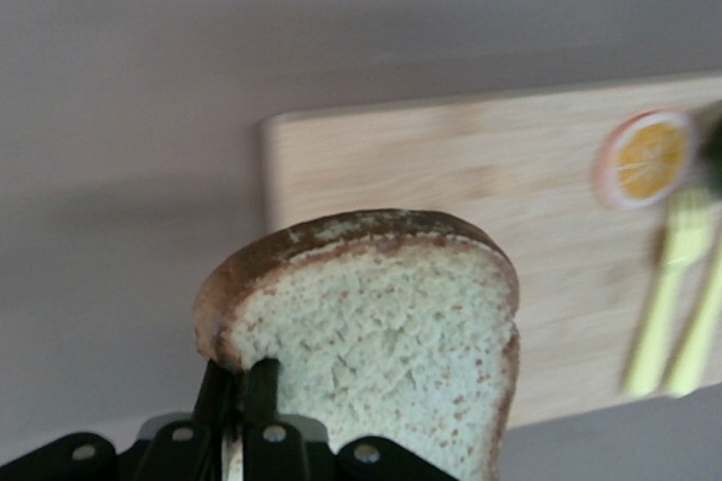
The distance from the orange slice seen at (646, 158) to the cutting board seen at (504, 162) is 0.085 metres.
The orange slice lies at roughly 0.308 metres from the camera.
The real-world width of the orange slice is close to 0.059 metres.
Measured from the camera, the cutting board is 0.296 metres away.
